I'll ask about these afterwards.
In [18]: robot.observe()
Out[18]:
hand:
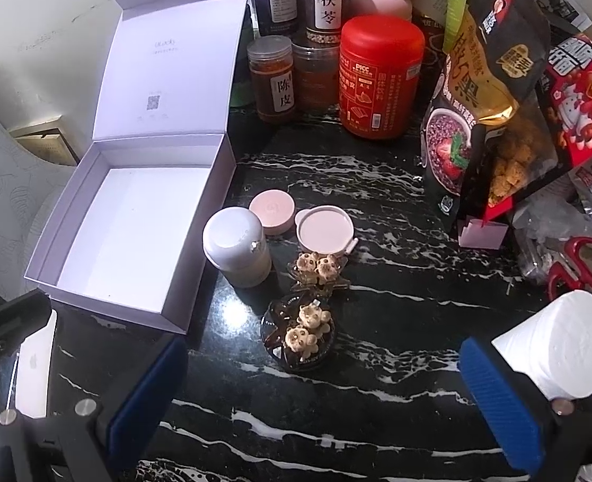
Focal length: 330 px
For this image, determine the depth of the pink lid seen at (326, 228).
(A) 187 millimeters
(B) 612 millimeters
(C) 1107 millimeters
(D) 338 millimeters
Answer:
D
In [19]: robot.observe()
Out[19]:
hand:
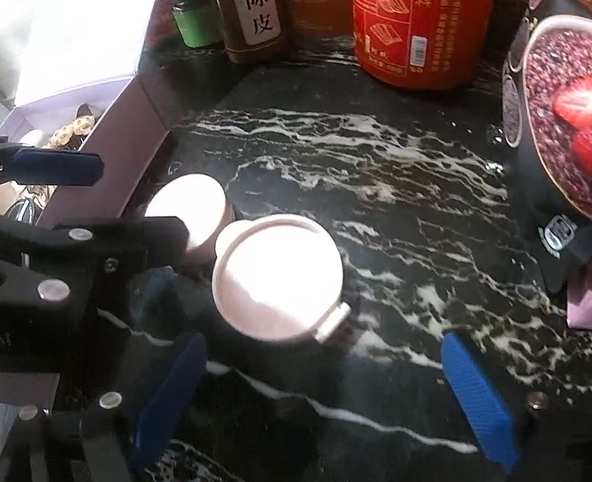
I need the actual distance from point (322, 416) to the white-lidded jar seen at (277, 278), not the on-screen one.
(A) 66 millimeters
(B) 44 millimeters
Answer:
A
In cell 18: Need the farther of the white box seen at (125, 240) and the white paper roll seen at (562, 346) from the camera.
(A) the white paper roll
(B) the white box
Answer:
B
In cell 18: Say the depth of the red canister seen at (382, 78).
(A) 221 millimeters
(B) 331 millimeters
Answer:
B
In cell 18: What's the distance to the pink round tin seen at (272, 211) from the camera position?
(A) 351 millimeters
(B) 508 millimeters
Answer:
A
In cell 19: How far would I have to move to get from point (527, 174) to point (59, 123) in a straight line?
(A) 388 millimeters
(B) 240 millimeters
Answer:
A
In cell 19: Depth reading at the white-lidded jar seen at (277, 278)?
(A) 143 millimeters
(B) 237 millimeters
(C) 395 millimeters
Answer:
A
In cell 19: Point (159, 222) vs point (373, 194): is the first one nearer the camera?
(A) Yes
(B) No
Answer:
A
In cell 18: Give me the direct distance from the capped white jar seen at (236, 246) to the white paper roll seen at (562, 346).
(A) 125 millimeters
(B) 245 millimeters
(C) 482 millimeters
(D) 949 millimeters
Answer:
B
